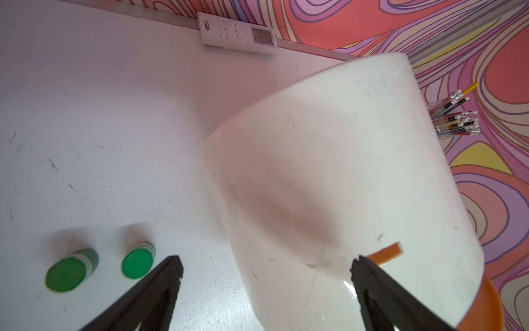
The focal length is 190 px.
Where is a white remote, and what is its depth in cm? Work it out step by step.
Location: (224, 32)
Endpoints: (199, 27), (276, 44)
Span in the image = √((276 - 199)² + (44 - 27)²) = 79 px
Actual span ≈ 15.1 cm
Depth = focal length · actual span / span in the image = 190 · 15.1 / 79 = 36.3 cm
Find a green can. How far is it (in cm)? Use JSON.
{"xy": [72, 270], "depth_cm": 19.6}
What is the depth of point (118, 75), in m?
0.27
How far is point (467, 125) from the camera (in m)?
0.37
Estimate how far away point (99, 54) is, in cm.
25.9
